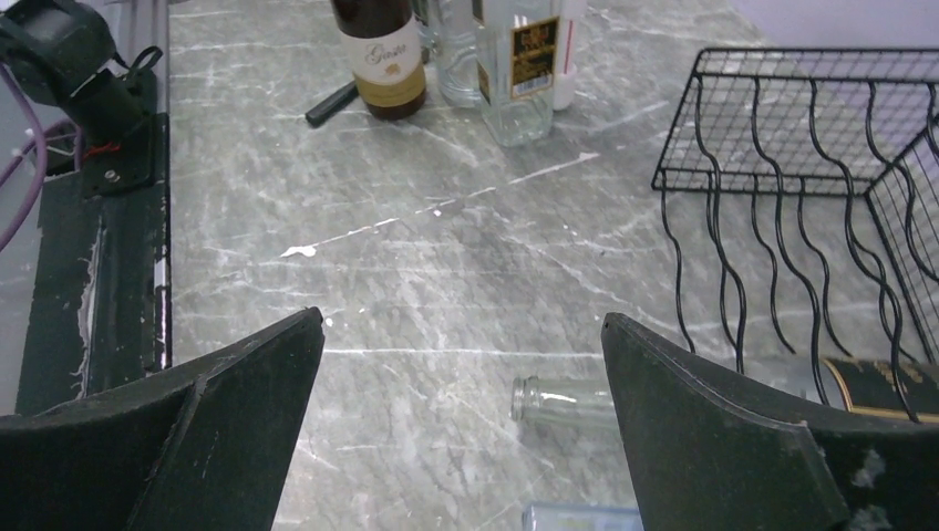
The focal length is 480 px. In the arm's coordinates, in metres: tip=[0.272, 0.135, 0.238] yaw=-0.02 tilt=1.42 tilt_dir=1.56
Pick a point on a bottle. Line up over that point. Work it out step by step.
Bottle: pixel (392, 65)
Going straight down, the gripper lands at: (489, 457)
Error right in the picture ~ -0.090 m
Error up in the picture ~ 0.353 m
Picture right, in the arm's axes = (cos(yaw), sin(yaw)) = (cos(-0.02), sin(-0.02)) = (1.000, -0.020)
Picture up, in the arm's axes = (-sin(yaw), cos(yaw)) = (0.020, 1.000)
Move = error right * picture right + error up * picture up = -0.090 * (1.000, -0.020) + 0.353 * (0.020, 1.000) = (-0.083, 0.355) m
Goal = tip + move = (0.272, 0.135) + (-0.083, 0.355) = (0.189, 0.490) m
Distance to move = sqrt((-0.083)**2 + 0.355**2) = 0.365 m
Lined up already (within 0.02 m)? 0.365 >= 0.02, so no
